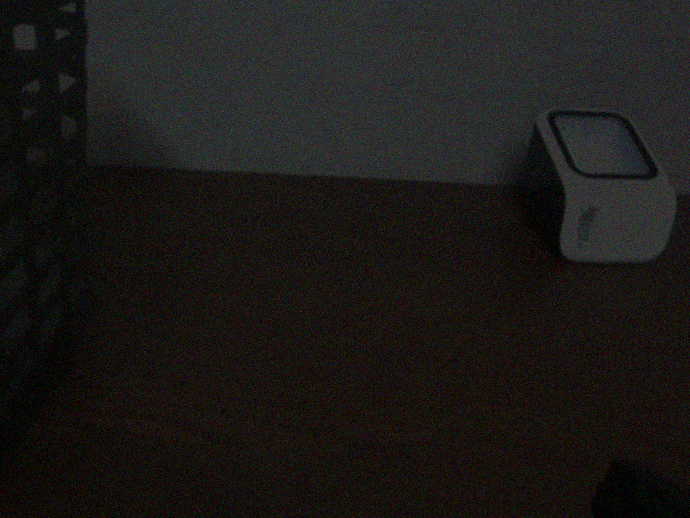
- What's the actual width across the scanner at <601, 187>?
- 0.126 m
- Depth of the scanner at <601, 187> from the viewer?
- 0.465 m
